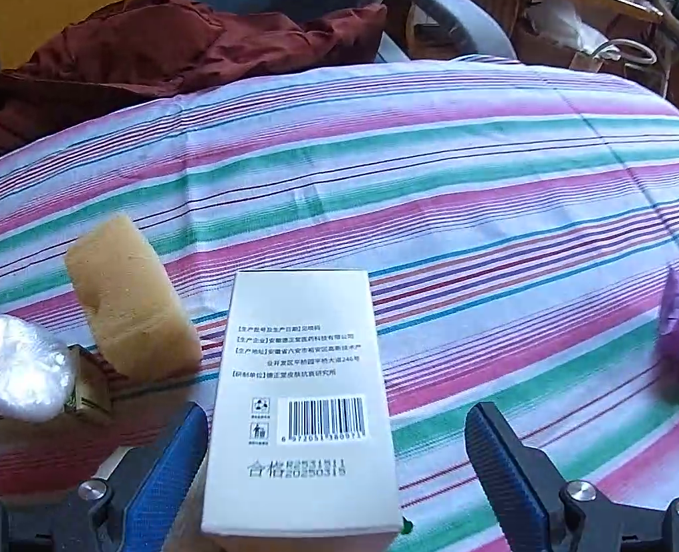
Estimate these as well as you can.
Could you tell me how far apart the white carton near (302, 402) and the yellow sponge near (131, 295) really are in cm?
7.2 centimeters.
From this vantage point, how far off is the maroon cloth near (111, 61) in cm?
33.3 centimeters.
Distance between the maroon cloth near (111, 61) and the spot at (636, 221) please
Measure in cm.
49.2 centimeters.
